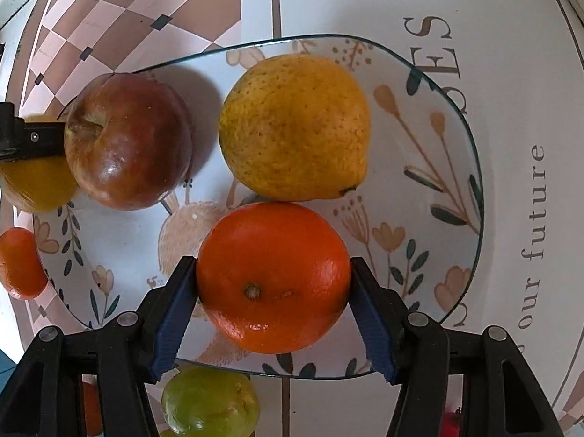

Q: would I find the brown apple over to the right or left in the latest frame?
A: left
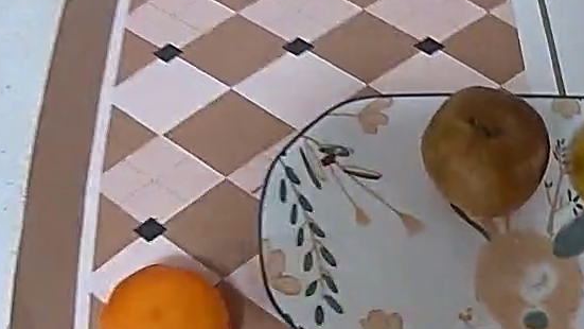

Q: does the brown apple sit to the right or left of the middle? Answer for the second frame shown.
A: right
